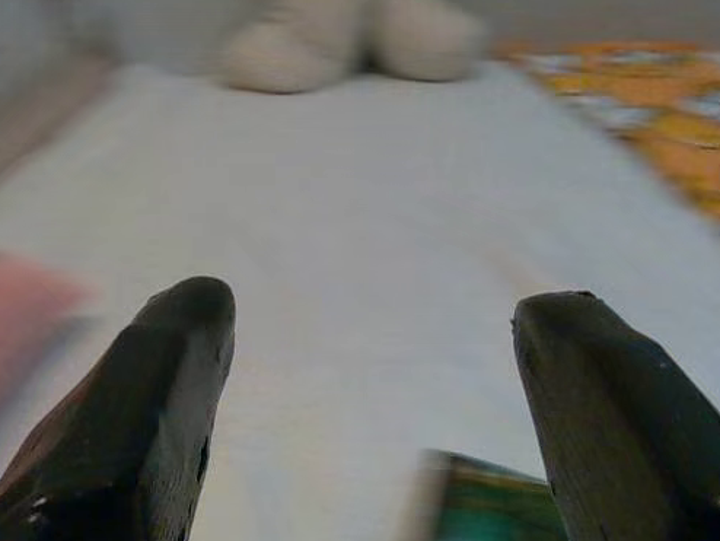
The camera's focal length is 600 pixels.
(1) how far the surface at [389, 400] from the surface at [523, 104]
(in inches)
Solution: approximately 26.1 in
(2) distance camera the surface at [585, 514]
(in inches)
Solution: approximately 3.1 in
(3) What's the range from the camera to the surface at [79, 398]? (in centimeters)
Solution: approximately 6.4 cm
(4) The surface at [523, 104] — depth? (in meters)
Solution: approximately 0.913 m
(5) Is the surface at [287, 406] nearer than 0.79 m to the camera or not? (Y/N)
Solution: Y
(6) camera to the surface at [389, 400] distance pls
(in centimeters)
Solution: approximately 39.2 cm
